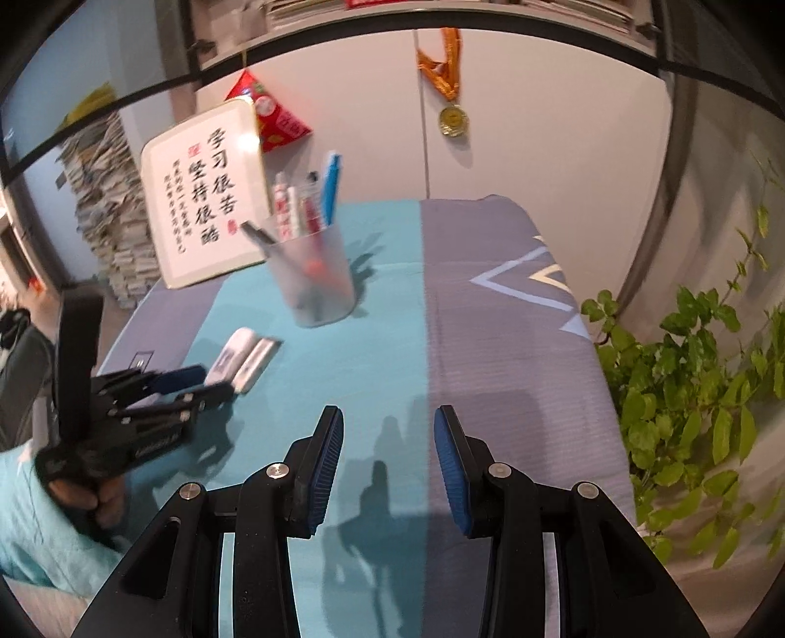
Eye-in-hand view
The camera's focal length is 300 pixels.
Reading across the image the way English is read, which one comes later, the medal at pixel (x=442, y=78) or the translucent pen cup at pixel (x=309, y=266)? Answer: the medal
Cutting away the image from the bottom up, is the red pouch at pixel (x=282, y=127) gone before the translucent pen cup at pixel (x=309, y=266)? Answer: no
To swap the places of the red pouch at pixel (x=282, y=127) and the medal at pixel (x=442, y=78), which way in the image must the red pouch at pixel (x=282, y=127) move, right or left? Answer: right
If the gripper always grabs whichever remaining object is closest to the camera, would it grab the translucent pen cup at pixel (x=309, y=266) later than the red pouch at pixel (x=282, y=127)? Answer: no
